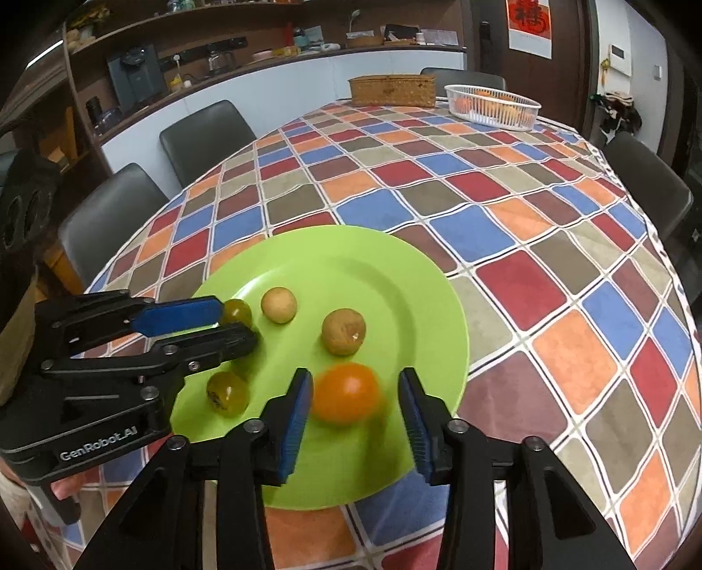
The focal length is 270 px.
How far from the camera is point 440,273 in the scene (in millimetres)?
187

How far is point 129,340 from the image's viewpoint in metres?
0.22

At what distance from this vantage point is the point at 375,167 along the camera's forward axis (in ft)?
1.16

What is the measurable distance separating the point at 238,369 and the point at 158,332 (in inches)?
2.66

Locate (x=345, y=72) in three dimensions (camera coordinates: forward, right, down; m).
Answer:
(1.338, -0.062, -1.558)

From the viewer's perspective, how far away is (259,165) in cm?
43.7

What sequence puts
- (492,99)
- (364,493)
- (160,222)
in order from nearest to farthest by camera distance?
(364,493) → (160,222) → (492,99)

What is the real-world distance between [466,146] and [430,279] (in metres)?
0.35

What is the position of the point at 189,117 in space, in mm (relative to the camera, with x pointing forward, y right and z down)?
(708, -635, -707)

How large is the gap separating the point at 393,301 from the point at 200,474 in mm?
160

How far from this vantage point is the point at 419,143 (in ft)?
1.33

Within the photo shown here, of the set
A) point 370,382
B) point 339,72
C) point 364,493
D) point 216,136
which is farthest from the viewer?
point 339,72

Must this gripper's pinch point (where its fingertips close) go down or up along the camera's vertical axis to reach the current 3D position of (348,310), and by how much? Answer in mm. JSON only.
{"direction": "up", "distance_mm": 31}

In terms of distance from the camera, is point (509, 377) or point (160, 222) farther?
point (160, 222)

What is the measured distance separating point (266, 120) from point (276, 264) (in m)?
1.29

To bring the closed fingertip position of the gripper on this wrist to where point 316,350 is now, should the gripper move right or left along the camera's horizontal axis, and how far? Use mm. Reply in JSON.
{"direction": "left", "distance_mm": 27}

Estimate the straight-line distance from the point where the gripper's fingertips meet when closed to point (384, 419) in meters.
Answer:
0.03

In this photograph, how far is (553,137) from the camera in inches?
17.74

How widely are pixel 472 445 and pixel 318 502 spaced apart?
3.43 inches

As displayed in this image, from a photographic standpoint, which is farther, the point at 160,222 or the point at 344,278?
the point at 160,222

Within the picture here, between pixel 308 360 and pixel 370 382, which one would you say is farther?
pixel 308 360

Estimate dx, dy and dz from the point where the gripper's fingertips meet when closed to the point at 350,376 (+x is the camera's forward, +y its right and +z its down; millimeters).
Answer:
(6, -3, 1)

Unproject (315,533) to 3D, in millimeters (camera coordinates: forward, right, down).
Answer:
(109, -22, 130)

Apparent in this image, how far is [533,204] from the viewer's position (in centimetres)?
26.6

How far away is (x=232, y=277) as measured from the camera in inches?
8.68

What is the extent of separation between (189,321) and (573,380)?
0.841 ft

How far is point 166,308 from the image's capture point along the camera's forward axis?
0.12 meters
